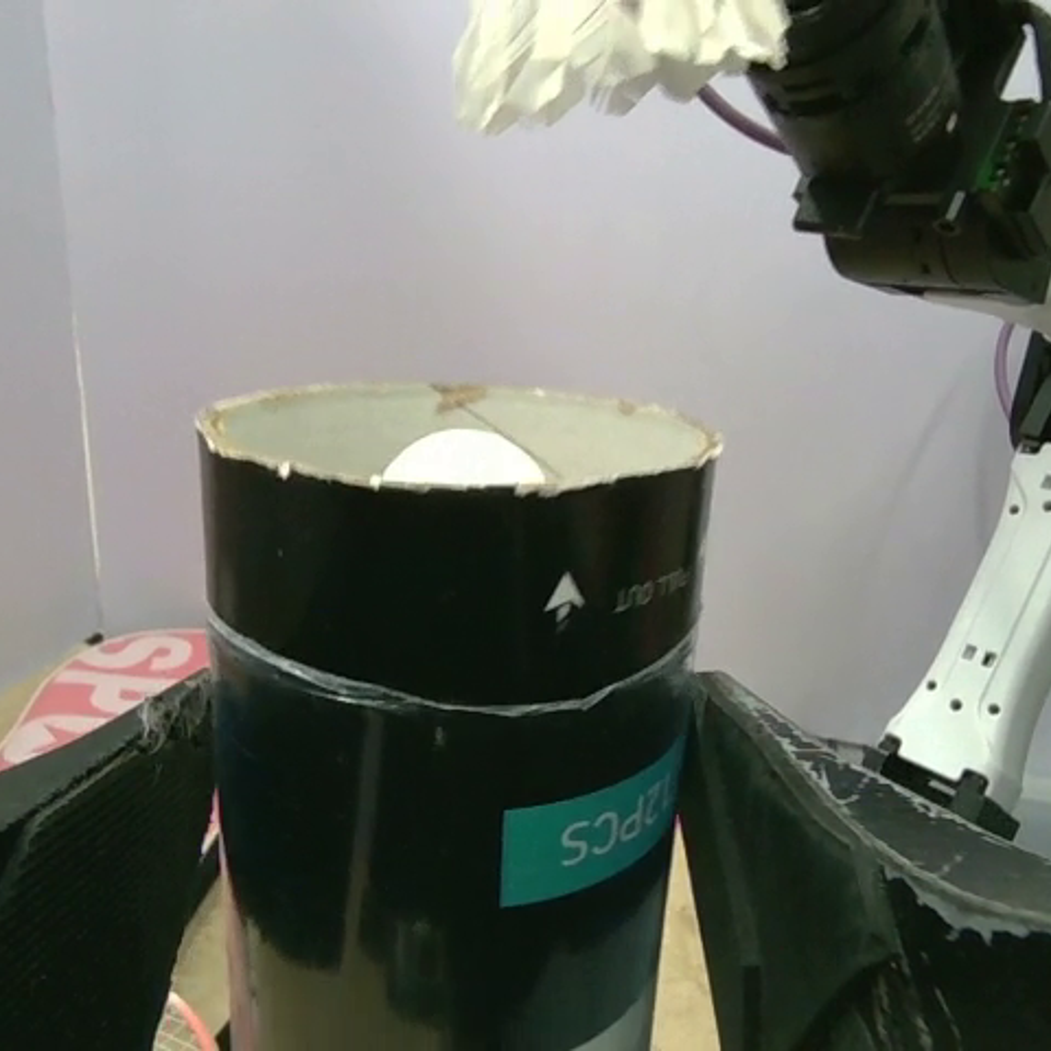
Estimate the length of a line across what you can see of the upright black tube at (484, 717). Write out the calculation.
Physical span ≈ 6.3 cm
Opposite edges: (215, 717), (693, 717)
Apparent span = 693 - 215 = 478 px
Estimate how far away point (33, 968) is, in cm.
8.7
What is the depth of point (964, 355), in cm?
71.6
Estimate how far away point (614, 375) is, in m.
0.79
